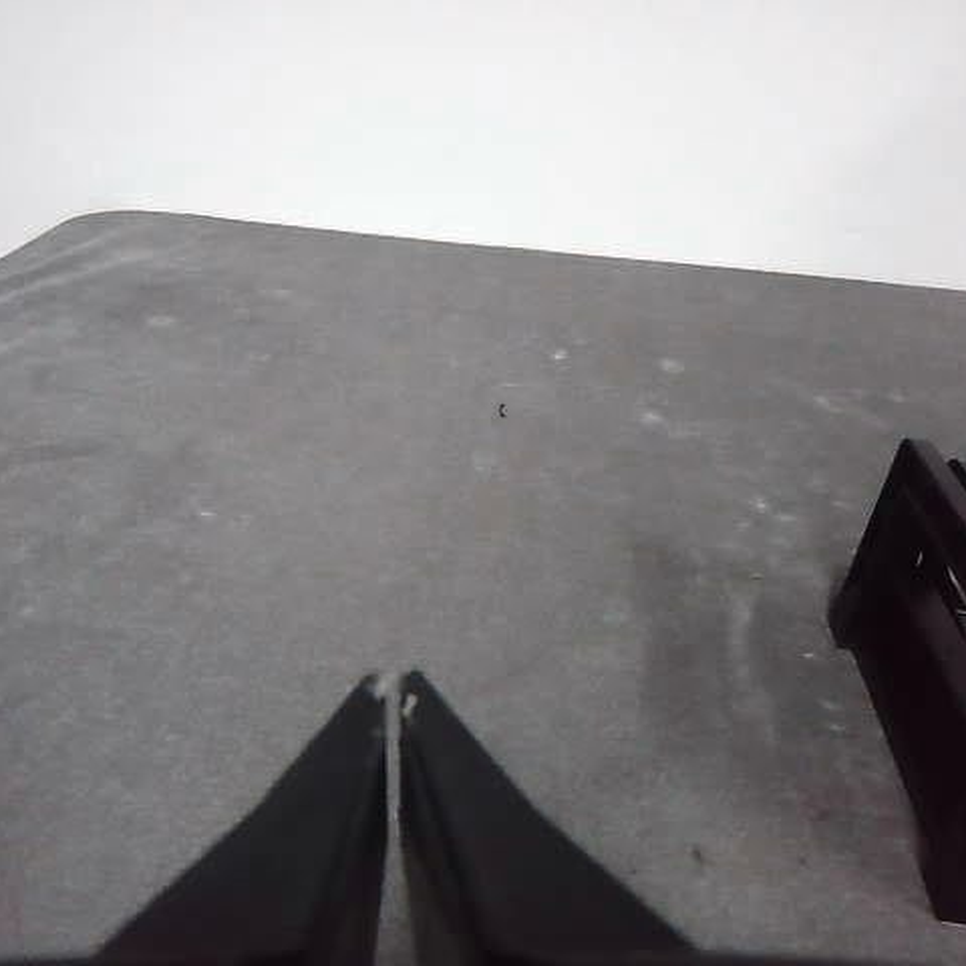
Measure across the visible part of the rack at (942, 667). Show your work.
True size ≈ 13.2 cm
Opposite edges: (925, 443), (925, 892)
Size in the image = 892 - 443 = 449 px
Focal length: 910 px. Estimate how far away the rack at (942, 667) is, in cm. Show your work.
Distance = focal length * true size / size in the image = 910 * 13.2 / 449 = 26.8 cm
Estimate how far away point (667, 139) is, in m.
0.654
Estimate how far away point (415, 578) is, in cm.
35.0
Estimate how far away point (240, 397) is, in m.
0.475
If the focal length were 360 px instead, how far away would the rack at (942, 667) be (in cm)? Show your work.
Distance = focal length * true size / size in the image = 360 * 13.2 / 449 = 10.6 cm
